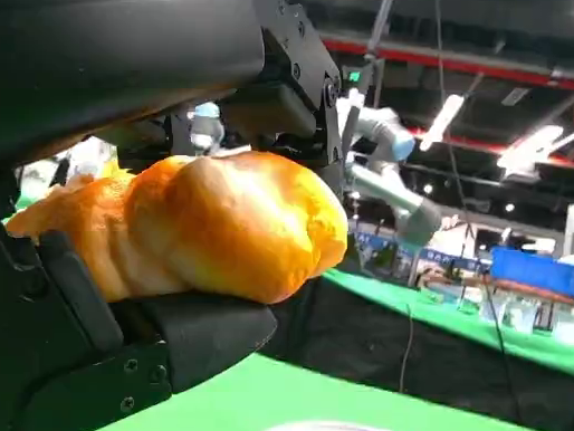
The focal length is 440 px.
In this picture, how far from the camera is point (437, 392) in cm?
Roughly 94 centimeters.
which is deeper point (509, 7) or point (538, 147)
The farther one is point (538, 147).
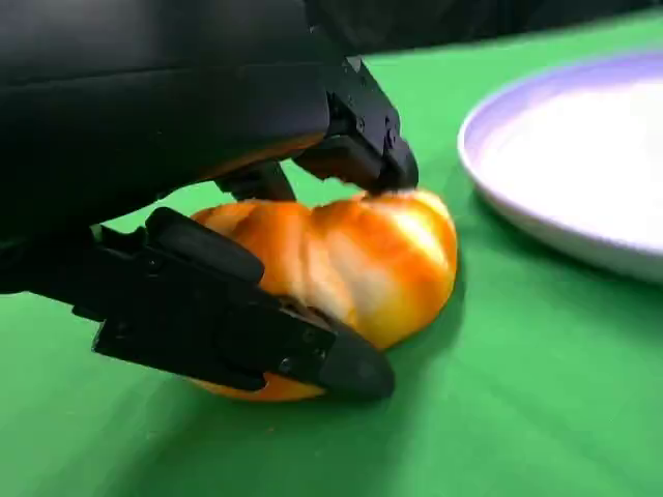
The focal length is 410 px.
In this picture, how far from the camera is point (601, 309) in cm?
Roughly 12 centimeters.
which is deeper point (512, 468) or the bread near (362, 259)
The farther one is the bread near (362, 259).
